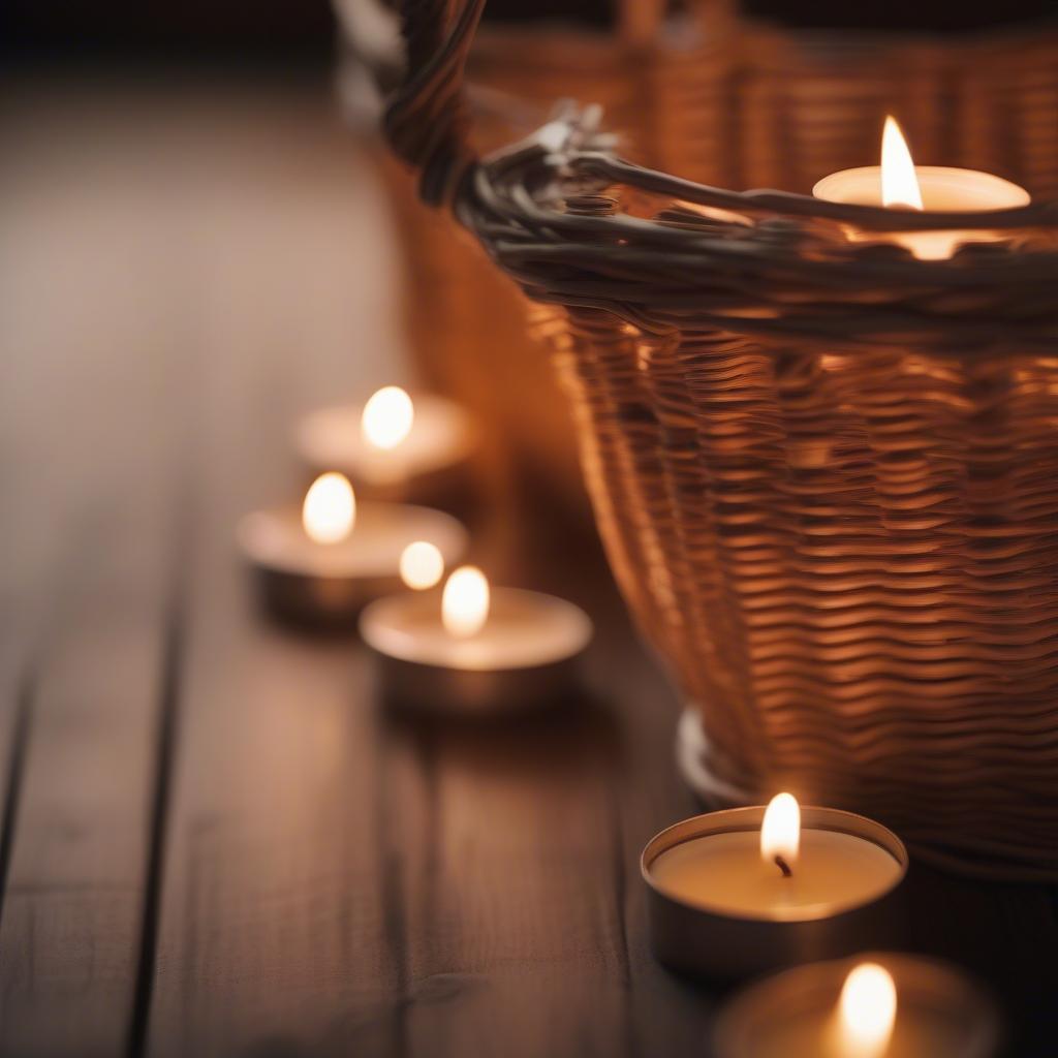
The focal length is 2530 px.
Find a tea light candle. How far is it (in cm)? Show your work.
Location: (770, 887)
Opposite edges: (650, 901), (906, 872)
Size in pixels = √((906 − 650)² + (901 − 872)²) = 258 px
True size ≈ 3.7 cm
Distance = focal length × true size ÷ size in pixels = 2530 × 3.7 ÷ 258 = 36.3 cm
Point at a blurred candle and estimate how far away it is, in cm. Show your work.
Location: (476, 647)
Opposite edges: (364, 641), (582, 649)
Size in pixels = √((582 − 364)² + (649 − 641)²) = 218 px
True size ≈ 4.0 cm
Distance = focal length × true size ÷ size in pixels = 2530 × 4.0 ÷ 218 = 46.4 cm
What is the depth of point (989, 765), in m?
0.375
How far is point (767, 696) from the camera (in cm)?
38.6
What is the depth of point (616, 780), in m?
0.424
